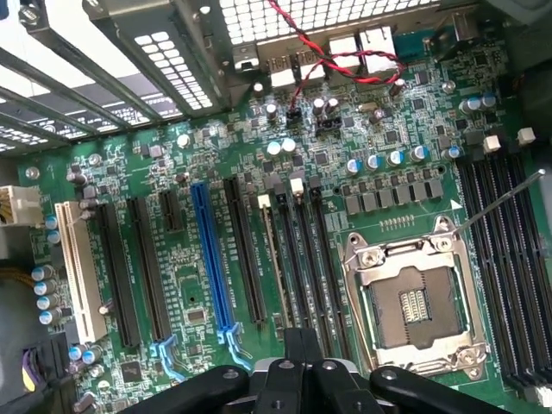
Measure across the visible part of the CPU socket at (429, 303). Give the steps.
Actual size ≈ 7.7 cm
Endpoints: (354, 318), (475, 294)
Size in the image = √((475 − 354)² + (318 − 294)²) = 123 px
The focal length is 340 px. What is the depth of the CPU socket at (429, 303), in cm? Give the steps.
Depth = focal length × actual size / size in the image = 340 × 7.7 / 123 = 21.3 cm
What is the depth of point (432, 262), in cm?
20.6
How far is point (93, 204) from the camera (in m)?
0.211
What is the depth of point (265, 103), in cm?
21.6
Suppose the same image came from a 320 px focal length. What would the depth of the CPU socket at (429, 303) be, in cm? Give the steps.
Depth = focal length × actual size / size in the image = 320 × 7.7 / 123 = 20.0 cm
